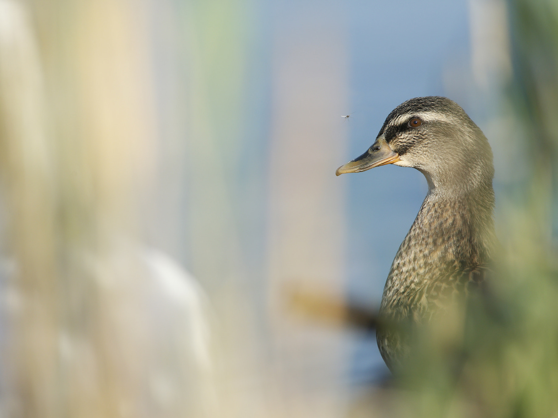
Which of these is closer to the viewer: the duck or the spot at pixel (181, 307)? The spot at pixel (181, 307).
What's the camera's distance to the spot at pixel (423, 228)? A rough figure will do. Roughly 67 cm.
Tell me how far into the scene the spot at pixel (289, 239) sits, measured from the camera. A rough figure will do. Roughly 40 cm.
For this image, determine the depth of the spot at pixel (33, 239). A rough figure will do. Roughly 39 cm.
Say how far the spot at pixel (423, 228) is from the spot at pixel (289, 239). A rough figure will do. Roughly 29 cm.
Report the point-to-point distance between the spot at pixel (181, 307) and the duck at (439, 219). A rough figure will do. Roughly 31 cm.
